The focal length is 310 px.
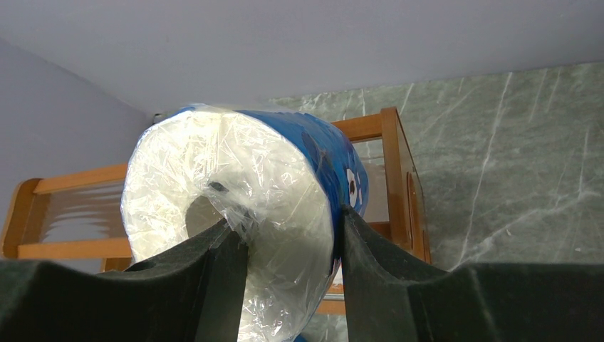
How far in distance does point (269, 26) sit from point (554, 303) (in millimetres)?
495

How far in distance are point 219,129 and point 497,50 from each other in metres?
0.478

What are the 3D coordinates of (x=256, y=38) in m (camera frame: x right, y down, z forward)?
(-0.082, -0.210, 0.492)

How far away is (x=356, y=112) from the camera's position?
0.579 m

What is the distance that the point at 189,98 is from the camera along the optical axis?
2.367 feet

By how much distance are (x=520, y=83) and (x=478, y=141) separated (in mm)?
111

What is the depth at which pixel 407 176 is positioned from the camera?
0.786ft

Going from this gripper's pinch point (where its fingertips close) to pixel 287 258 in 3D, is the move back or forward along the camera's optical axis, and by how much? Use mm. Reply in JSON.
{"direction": "back", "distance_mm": 25}

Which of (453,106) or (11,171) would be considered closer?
(453,106)

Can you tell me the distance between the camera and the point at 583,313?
30 millimetres

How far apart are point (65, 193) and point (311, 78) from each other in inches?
16.97

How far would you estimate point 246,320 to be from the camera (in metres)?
0.135

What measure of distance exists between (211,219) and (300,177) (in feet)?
0.182

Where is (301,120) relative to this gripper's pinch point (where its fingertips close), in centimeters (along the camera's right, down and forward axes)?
(0.3, -4.3, 0.3)

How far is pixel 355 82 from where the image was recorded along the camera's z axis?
57.6cm

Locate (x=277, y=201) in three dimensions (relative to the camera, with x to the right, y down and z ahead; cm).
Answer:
(-1.2, 1.3, 12.3)

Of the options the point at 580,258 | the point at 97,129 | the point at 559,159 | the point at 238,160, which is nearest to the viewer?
the point at 238,160

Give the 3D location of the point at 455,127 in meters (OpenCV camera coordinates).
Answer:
(0.240, -0.068, 0.500)

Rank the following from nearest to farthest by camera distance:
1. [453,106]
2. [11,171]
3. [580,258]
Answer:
[580,258] → [453,106] → [11,171]

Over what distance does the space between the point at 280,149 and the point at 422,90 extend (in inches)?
19.15

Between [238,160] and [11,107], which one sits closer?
[238,160]

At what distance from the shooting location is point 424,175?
1.642ft

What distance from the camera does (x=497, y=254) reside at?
0.432 m

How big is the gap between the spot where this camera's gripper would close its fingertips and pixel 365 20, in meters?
0.369

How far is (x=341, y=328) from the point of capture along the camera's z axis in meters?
0.489

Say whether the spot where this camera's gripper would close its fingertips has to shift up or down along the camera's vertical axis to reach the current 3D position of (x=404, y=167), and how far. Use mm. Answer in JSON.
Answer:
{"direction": "up", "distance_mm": 21}

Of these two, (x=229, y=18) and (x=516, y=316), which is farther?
(x=229, y=18)
